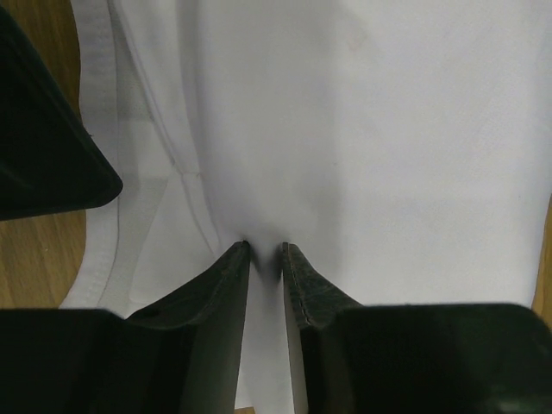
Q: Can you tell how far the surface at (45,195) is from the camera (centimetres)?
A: Maybe 10.9 centimetres.
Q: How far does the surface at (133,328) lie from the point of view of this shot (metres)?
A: Looks like 0.037 metres.
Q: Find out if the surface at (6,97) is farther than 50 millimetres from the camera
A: yes
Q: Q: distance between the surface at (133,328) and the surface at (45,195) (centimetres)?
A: The distance is about 9.5 centimetres.
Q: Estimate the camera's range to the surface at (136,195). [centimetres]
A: Estimated at 15.9 centimetres.
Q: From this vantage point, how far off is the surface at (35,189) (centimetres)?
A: Around 10.5 centimetres.
